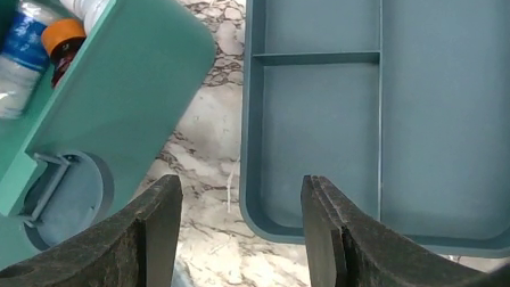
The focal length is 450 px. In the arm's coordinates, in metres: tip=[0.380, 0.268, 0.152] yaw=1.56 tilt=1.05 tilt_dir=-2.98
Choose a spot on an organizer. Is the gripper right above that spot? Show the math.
Organizer: at (392, 49)
Where the gripper would land: (307, 188)
Offset right in the picture ≈ 0.053 m
Offset up in the picture ≈ 0.082 m
Picture right, in the arm's axes = (cos(yaw), sin(yaw)) = (cos(1.56), sin(1.56)) = (0.011, 1.000)
Picture up, in the arm's axes = (-sin(yaw), cos(yaw)) = (-1.000, 0.011)
Move = offset right × picture right + offset up × picture up = 0.053 × (0.011, 1.000) + 0.082 × (-1.000, 0.011) = (-0.081, 0.054) m
Target = tip + move = (0.380, 0.268) + (-0.081, 0.054) = (0.299, 0.322) m
Length of the move = √((-0.081)² + 0.054²) = 0.097 m
Lined up (within 0.02 m)? 0.097 ≥ 0.02, so no
